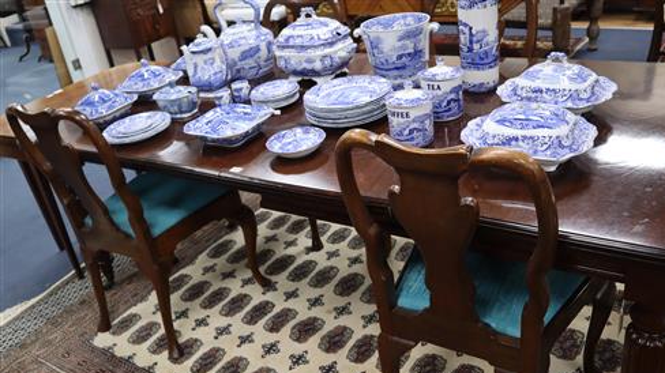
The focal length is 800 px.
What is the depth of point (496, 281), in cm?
196.0
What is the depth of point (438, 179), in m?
1.61
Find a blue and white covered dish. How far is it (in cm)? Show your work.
Position in the image: (533, 132)
Endpoints: (466, 125), (594, 138)
Span in the image = √((594 − 466)² + (138 − 125)²) = 129 px
Physical span ≈ 30.0 cm
Distance from the camera = focal length × physical span ÷ span in the image = 800 × 30.0 ÷ 129 = 186.0 cm
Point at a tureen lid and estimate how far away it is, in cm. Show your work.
Position in the image: (529, 120)
Endpoints: (484, 120), (575, 119)
Span in the image = √((575 − 484)² + (120 − 119)²) = 91 px
Physical span ≈ 21.5 cm
Distance from the camera = focal length × physical span ÷ span in the image = 800 × 21.5 ÷ 91 = 189.0 cm
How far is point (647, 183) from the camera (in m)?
1.76
